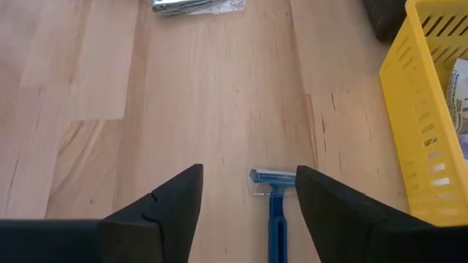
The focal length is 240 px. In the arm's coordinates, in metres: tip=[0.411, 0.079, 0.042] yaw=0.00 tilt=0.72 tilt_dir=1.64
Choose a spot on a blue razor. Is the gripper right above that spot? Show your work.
Blue razor: pixel (274, 201)
Spot straight below the gripper: (252, 188)
Offset right in the image ≈ 0.014 m
Offset up in the image ≈ -0.008 m
Image right, in the arm's axes = (cos(yaw), sin(yaw)) = (cos(0.00), sin(0.00)) = (1.000, 0.000)
Image up, in the arm's axes = (-sin(yaw), cos(yaw)) = (0.000, 1.000)
Move = offset right × image right + offset up × image up = 0.014 × (1.000, 0.000) + (-0.008) × (0.000, 1.000) = (0.014, -0.008) m
New position = tip + move = (0.411, 0.079) + (0.014, -0.008) = (0.425, 0.071) m
Length of the move = √(0.014² + (-0.008)²) = 0.016 m
Lined up (within 0.02 m)? 0.016 < 0.02, so yes
